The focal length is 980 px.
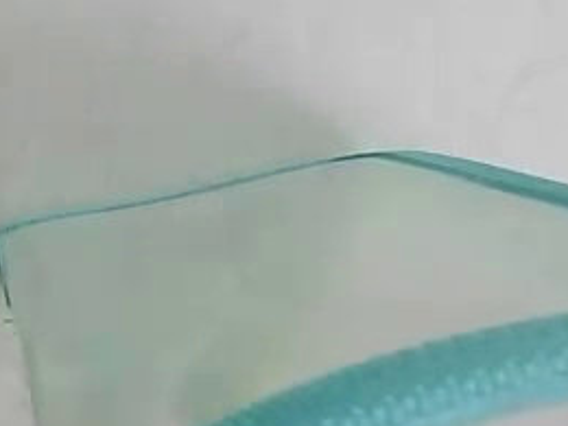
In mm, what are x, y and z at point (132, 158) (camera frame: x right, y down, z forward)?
(-45, -17, 294)

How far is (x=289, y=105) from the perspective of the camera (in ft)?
1.007

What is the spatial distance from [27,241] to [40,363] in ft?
0.122

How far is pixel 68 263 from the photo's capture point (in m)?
0.277

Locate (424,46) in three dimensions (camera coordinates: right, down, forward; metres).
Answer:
(0.042, -0.050, 0.318)

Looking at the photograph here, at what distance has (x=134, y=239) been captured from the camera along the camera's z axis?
285 mm

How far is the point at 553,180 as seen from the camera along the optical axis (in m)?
0.319

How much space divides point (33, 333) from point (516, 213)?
0.145 metres

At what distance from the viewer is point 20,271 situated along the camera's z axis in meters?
0.277

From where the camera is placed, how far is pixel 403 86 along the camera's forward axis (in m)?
0.315

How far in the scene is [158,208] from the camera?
29.3cm

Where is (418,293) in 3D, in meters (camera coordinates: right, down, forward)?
(0.037, 0.023, 0.282)

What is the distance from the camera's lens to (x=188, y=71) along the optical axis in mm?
302

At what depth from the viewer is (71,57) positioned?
29.5cm
